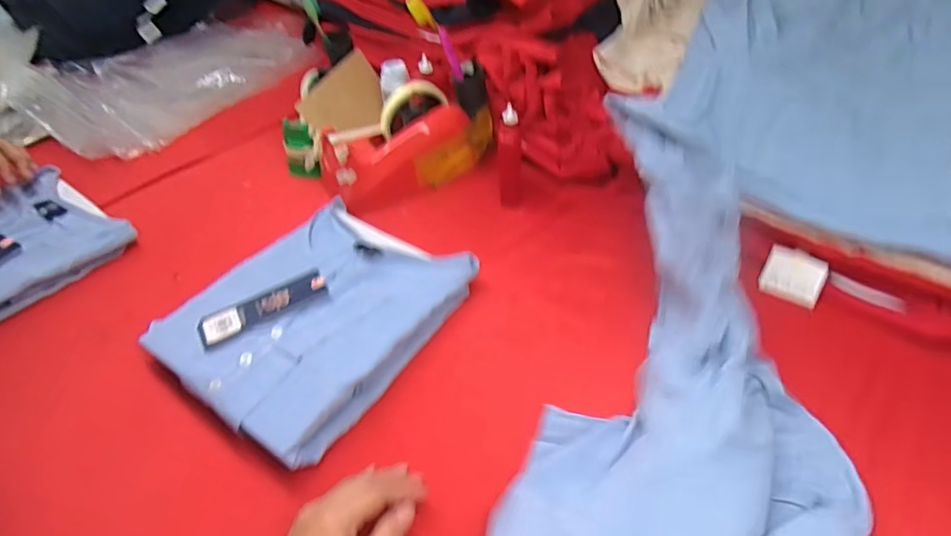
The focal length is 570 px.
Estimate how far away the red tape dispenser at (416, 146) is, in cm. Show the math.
Edges: (328, 190), (486, 105)
Actual span ≈ 22.3 cm
Span in the image = √((486 − 328)² + (190 − 105)²) = 179 px
Distance = focal length × actual span ÷ span in the image = 570 × 22.3 ÷ 179 = 71.0 cm
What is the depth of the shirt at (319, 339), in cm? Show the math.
Edges: (471, 253), (276, 457)
Actual span ≈ 28.2 cm
Span in the image = √((471 − 276)² + (457 − 253)²) = 282 px
Distance = focal length × actual span ÷ span in the image = 570 × 28.2 ÷ 282 = 57.0 cm
